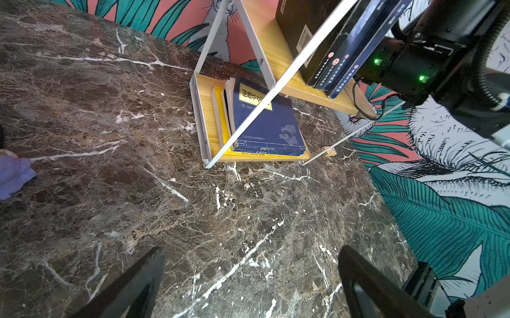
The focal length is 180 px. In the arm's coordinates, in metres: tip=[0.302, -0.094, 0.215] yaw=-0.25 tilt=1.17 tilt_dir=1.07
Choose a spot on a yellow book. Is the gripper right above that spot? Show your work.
Yellow book: pixel (218, 105)
Spot straight below the gripper: (169, 280)
Error right in the picture ~ 0.015 m
Error up in the picture ~ 0.271 m
Picture right, in the arm's axes = (cos(yaw), sin(yaw)) = (cos(-0.25), sin(-0.25)) = (0.969, -0.247)
Picture up, in the arm's axes = (-sin(yaw), cos(yaw)) = (0.247, 0.969)
Move = error right * picture right + error up * picture up = 0.015 * (0.969, -0.247) + 0.271 * (0.247, 0.969) = (0.081, 0.259) m
Target = tip + move = (0.302, -0.094) + (0.081, 0.259) = (0.383, 0.165) m
Distance to move = sqrt(0.081**2 + 0.259**2) = 0.271 m
Lined up (within 0.02 m)? 0.271 >= 0.02, so no
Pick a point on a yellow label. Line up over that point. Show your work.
Yellow label: pixel (250, 96)
Spot straight below the gripper: (169, 280)
Error right in the picture ~ 0.064 m
Error up in the picture ~ 0.284 m
Picture right, in the arm's axes = (cos(yaw), sin(yaw)) = (cos(-0.25), sin(-0.25)) = (0.969, -0.247)
Picture up, in the arm's axes = (-sin(yaw), cos(yaw)) = (0.247, 0.969)
Move = error right * picture right + error up * picture up = 0.064 * (0.969, -0.247) + 0.284 * (0.247, 0.969) = (0.132, 0.259) m
Target = tip + move = (0.302, -0.094) + (0.132, 0.259) = (0.434, 0.165) m
Distance to move = sqrt(0.132**2 + 0.259**2) = 0.291 m
Lined up before the move (within 0.02 m)? 0.291 >= 0.02, so no
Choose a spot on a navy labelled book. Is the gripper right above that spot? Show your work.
Navy labelled book: pixel (271, 135)
Spot straight below the gripper: (169, 280)
Error right in the picture ~ 0.126 m
Error up in the picture ~ 0.230 m
Picture right, in the arm's axes = (cos(yaw), sin(yaw)) = (cos(-0.25), sin(-0.25)) = (0.969, -0.247)
Picture up, in the arm's axes = (-sin(yaw), cos(yaw)) = (0.247, 0.969)
Move = error right * picture right + error up * picture up = 0.126 * (0.969, -0.247) + 0.230 * (0.247, 0.969) = (0.179, 0.192) m
Target = tip + move = (0.302, -0.094) + (0.179, 0.192) = (0.481, 0.098) m
Distance to move = sqrt(0.179**2 + 0.192**2) = 0.262 m
Lined up (within 0.02 m)? 0.262 >= 0.02, so no
